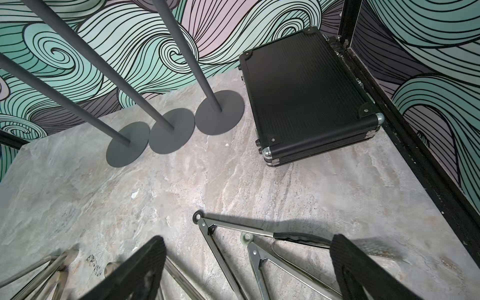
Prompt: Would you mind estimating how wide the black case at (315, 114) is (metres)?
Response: roughly 0.21 m

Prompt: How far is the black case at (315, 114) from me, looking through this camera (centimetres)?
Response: I'd estimate 32 cm.

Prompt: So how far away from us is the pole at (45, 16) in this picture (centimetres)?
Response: Its depth is about 23 cm.

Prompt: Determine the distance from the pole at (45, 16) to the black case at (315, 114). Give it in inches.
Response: Close to 17 in.

